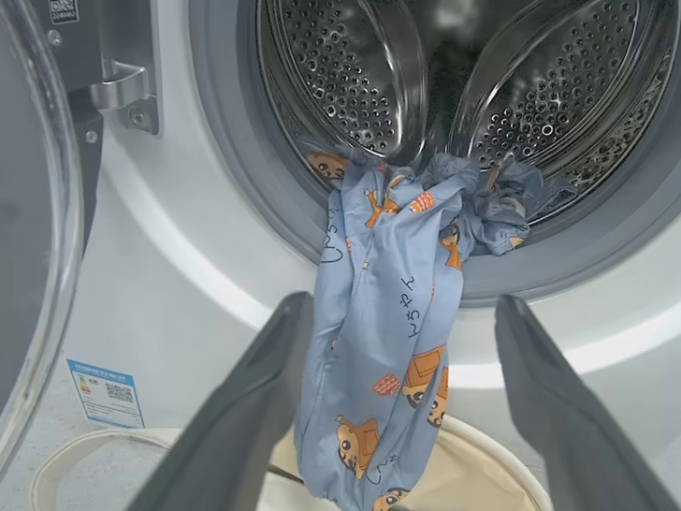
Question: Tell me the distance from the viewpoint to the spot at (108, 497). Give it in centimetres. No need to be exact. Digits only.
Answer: 53

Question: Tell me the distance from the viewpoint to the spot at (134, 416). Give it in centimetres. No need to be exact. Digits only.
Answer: 54

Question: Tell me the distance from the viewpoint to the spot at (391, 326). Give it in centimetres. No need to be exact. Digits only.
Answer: 35

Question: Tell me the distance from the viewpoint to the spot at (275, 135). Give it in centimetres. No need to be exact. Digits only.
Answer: 37

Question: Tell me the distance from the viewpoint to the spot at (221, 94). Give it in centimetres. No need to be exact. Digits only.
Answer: 31

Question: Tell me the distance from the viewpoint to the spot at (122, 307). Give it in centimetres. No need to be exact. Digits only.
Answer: 43

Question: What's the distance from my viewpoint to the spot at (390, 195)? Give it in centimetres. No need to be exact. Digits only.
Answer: 36

